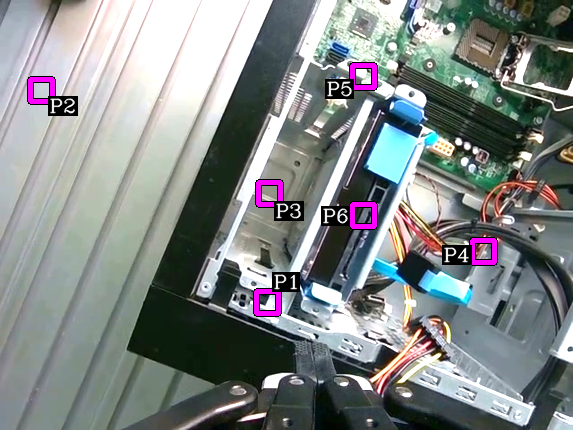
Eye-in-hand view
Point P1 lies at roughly 194 mm from the camera.
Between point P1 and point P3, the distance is 160 mm.
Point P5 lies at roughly 182 mm from the camera.
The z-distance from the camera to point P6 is 192 mm.
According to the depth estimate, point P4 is 295 mm from the camera.
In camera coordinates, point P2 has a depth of 322 mm.
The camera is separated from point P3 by 337 mm.
